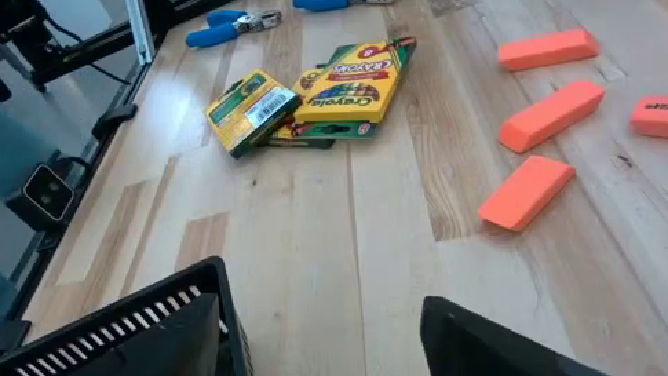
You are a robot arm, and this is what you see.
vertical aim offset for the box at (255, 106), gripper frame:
up: 2.6 cm
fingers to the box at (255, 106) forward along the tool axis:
29.9 cm
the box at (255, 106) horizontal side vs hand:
left
